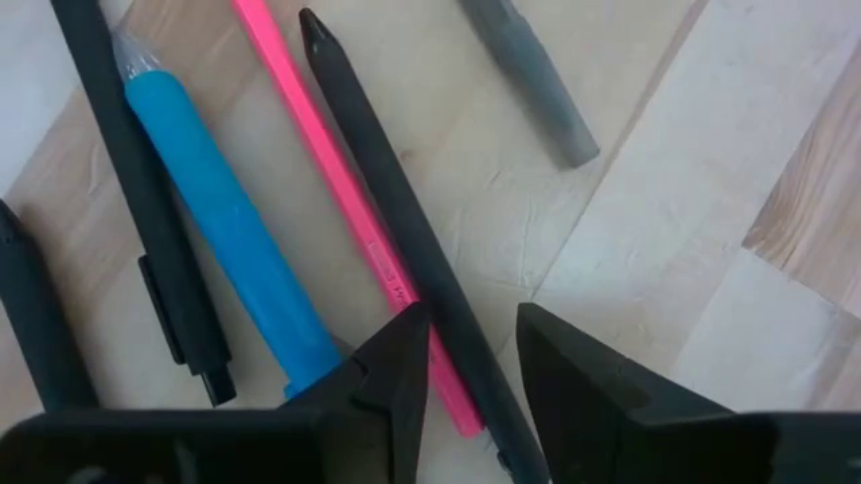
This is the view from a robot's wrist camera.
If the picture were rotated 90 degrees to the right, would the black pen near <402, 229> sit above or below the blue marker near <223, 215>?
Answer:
below
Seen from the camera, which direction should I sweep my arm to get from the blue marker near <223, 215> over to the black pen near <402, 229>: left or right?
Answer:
right
